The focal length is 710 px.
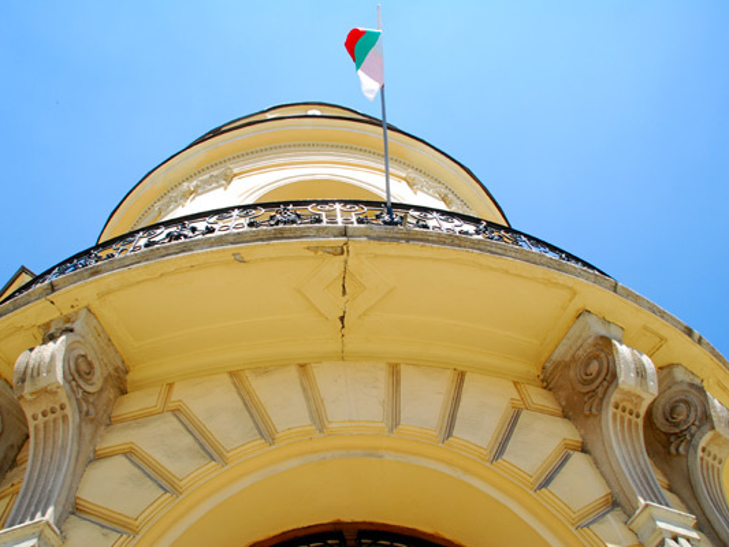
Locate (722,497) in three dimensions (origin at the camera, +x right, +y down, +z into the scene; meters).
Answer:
(2.81, 1.75, 5.59)

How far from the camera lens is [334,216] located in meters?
7.14

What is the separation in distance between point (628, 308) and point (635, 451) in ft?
4.20

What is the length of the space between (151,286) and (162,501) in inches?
70.0

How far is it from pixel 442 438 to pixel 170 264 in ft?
8.68

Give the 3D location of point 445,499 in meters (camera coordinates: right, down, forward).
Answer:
(0.65, 1.81, 5.67)

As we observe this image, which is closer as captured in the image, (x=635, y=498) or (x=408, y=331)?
(x=635, y=498)

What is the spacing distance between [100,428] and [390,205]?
326cm

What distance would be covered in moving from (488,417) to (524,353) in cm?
83

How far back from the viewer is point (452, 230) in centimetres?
677

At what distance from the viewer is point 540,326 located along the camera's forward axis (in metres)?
6.35

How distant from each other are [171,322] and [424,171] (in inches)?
277

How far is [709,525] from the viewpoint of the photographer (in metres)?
5.26

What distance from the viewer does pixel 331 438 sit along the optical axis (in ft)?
18.7

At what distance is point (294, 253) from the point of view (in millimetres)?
5888

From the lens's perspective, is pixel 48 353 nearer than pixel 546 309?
Yes

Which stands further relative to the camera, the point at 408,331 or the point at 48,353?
the point at 408,331

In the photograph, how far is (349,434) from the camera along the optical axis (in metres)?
5.73

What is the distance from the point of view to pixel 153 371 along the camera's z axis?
20.6 feet

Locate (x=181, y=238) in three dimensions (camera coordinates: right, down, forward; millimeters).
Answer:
(-1674, -319, 6420)

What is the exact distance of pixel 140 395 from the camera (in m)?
6.11
